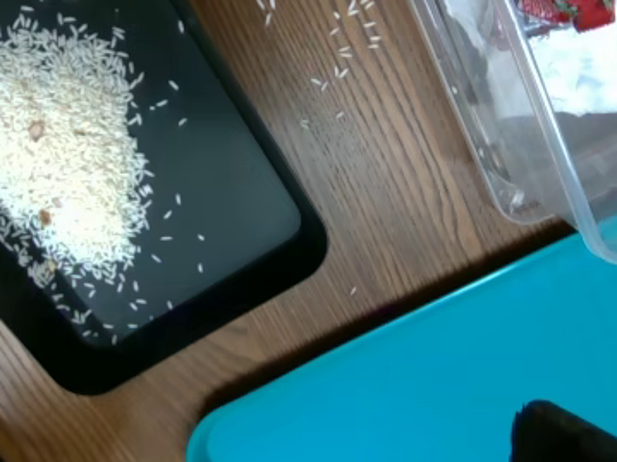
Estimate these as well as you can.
1. Checking: how far is the surface at <513, 291> from the surface at <61, 172>? [m] Digits only.
0.299
2. What's the length of the vector from the surface at <432, 251> to the surface at <566, 7>? [m] Digits only.
0.157
3. Is the surface at <513, 291> at less than 0.3 meters from the camera? Return a boolean.
False
